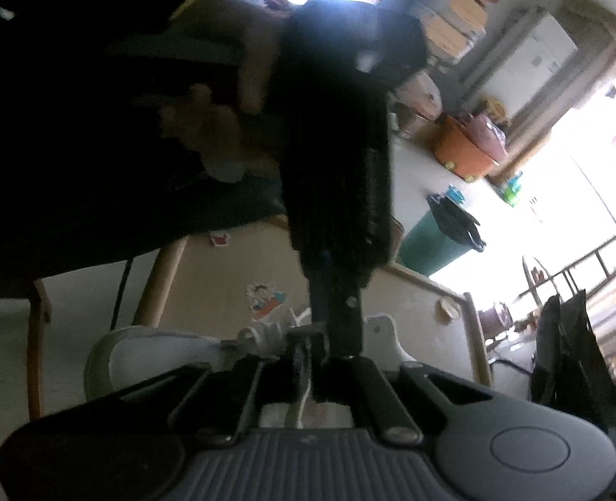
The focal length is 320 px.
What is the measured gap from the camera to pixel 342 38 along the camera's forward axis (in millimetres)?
99

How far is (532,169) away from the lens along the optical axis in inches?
102.44

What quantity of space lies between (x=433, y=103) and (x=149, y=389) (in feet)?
7.574

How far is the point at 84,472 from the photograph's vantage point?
0.035 m

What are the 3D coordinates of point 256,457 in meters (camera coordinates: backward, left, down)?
(-0.047, 0.009, 0.036)

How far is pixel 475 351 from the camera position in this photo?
0.358 meters

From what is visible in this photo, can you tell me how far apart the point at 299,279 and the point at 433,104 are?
2.111 metres

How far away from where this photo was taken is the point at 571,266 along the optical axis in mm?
1458

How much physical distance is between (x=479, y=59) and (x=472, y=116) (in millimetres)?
723

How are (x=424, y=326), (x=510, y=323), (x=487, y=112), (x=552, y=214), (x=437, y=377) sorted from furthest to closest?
(x=552, y=214), (x=487, y=112), (x=510, y=323), (x=424, y=326), (x=437, y=377)

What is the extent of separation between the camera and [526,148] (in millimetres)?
2451

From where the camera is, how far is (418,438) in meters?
0.052

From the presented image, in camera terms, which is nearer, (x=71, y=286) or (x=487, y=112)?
(x=71, y=286)

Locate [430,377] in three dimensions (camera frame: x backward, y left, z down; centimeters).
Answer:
(-8.0, -3.4, 3.5)

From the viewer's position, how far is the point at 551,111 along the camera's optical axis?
2095 millimetres

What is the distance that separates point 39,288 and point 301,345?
58.9cm

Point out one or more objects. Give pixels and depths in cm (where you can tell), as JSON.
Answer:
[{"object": "shoe", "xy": [150, 352]}, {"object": "green bin", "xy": [436, 241], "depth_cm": 107.3}, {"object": "orange tub", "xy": [465, 151], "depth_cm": 205.0}, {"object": "cartoon sticker", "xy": [265, 297], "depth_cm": 26.5}]

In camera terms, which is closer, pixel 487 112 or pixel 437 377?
pixel 437 377
